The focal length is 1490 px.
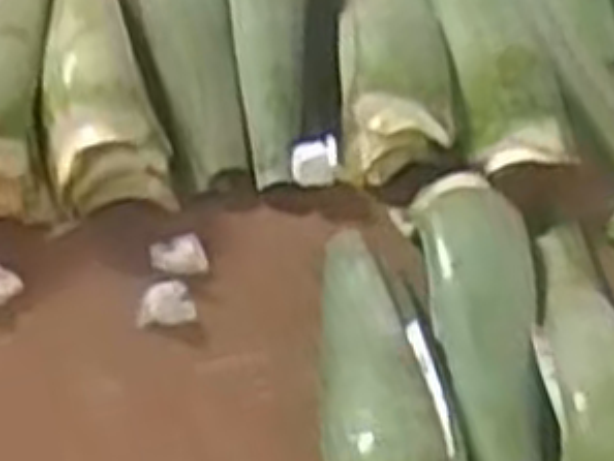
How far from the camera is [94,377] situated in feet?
3.749

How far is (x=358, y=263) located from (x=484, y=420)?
0.204m

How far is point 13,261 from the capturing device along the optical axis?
1.254 meters

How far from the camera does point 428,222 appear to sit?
122.5 centimetres

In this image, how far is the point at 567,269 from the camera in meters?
1.217

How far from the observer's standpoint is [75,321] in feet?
3.928

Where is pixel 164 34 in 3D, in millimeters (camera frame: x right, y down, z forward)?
(-141, -194, 1459)

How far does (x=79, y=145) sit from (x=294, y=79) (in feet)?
0.708

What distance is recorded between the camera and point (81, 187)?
4.120 ft

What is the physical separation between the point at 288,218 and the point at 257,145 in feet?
0.234

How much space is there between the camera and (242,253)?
4.170ft

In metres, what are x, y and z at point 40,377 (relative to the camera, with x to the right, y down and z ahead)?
(-0.207, 0.114, 1.149)

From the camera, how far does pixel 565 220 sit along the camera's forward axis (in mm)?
1320

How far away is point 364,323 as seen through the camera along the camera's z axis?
1126 mm

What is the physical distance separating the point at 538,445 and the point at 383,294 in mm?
176

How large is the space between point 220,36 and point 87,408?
42.0cm

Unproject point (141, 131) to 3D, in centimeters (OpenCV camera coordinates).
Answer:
(-14.0, -8.4, 125.2)

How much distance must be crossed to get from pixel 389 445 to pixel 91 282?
1.090 feet
